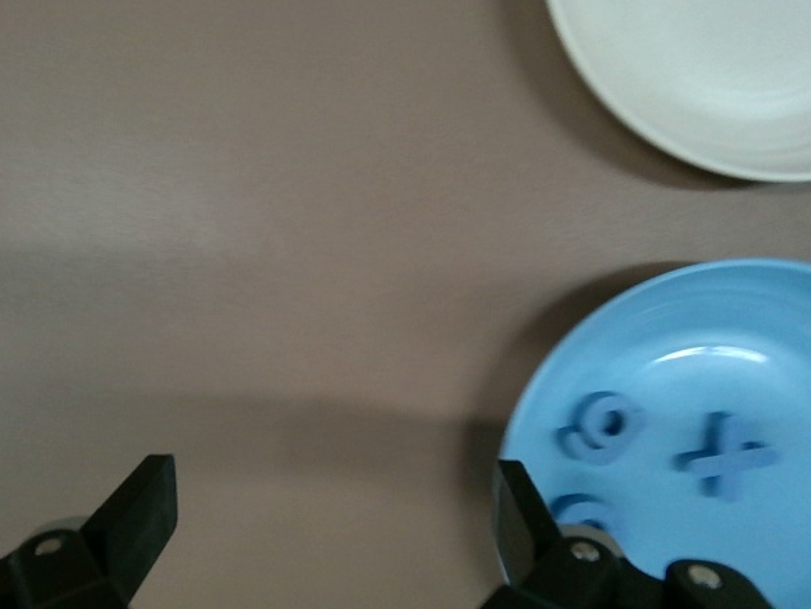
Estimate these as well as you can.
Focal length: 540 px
Identify whether the blue plate near <754, 317> is left or right of the gripper in the image.
Answer: right
Estimate how much forward motion is left before the fingertips come level with the beige plate near <672, 78>. I need it in cm. Leave out the unit.
Answer: 8.0
in gripper frame, up/down to the blue plate near <754, 317>, in cm? Leave out the unit. Count up as positive.
Answer: +4.1
What planar nudge makes the fingers point straight at the beige plate near <672, 78>, in cm? Leave out the unit. Positive means right and up.
Answer: [+14.1, +14.3]
Along the approach axis only, how far from the fingertips to the blue plate near <754, 317>, in cm? Leave out the unit.
Answer: 6.7
